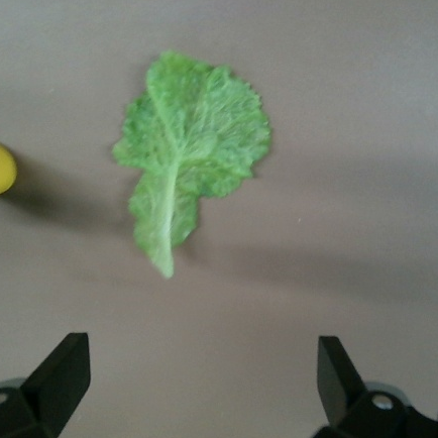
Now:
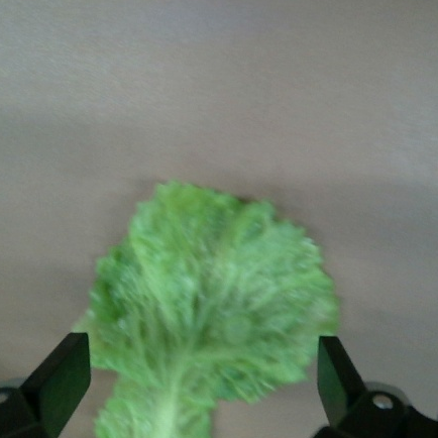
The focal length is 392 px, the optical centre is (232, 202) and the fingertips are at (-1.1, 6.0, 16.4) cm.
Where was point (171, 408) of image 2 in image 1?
[172, 189]
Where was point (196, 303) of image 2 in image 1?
[185, 126]
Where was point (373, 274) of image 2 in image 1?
[292, 113]
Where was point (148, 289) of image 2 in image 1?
[157, 117]
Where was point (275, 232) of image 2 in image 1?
[231, 84]
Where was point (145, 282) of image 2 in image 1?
[156, 114]
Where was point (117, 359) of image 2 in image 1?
[141, 161]
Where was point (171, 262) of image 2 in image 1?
[170, 98]
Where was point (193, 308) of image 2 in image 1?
[184, 129]
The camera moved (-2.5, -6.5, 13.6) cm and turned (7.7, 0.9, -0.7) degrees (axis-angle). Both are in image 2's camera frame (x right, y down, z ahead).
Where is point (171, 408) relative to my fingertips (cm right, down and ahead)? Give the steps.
Same point in image 1: (172, 189)
Lens distortion: small
Without the rotation = (172, 189) rotated by (-7.7, -0.9, 0.7) degrees = (165, 241)
Parallax in y = 241 - 408 = -167 px
Pixels from centre = 241 - 202 = 39 px
Depth = (focal length * move down - pixels from centre * move ahead) / parallax = (392 * (-6.5) - 39 * 13.6) / (-167) = (-2548 - 530.4) / (-167) = -3078.4 / (-167) = 18.4 cm
Right of the camera = (x - centre x) * depth / focal length = (171 - 232) * 18.4 / 392 = -2.9 cm
Down from the camera = (y - centre y) * depth / focal length = (408 - 202) * 18.4 / 392 = 9.7 cm
From the fingertips = (right, down, depth) - fingertips = (-2.9, 9.7, 18.4) - (-1.1, 6.0, 16.4) = (-1.8, 3.7, 2.0) cm
Is that point where the fingertips would close? no
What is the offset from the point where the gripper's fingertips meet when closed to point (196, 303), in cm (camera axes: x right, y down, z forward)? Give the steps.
Same point in image 1: (185, 126)
Lens distortion: small
Without the rotation = (185, 126) rotated by (-7.7, -0.9, 0.7) degrees = (180, 179)
Parallax in y = 179 - 303 = -124 px
Pixels from centre = 179 - 202 = -23 px
Depth = (focal length * move down - pixels from centre * move ahead) / parallax = (392 * (-6.5) - (-23) * 13.6) / (-124) = (-2548 - (-312.8)) / (-124) = -2235.2 / (-124) = 18.0 cm
Right of the camera = (x - centre x) * depth / focal length = (196 - 232) * 18.0 / 392 = -1.7 cm
Down from the camera = (y - centre y) * depth / focal length = (303 - 202) * 18.0 / 392 = 4.6 cm
From the fingertips = (right, down, depth) - fingertips = (-1.7, 4.6, 18.0) - (-1.1, 6.0, 16.4) = (-0.6, -1.4, 1.6) cm
Is that point where the fingertips would close? no
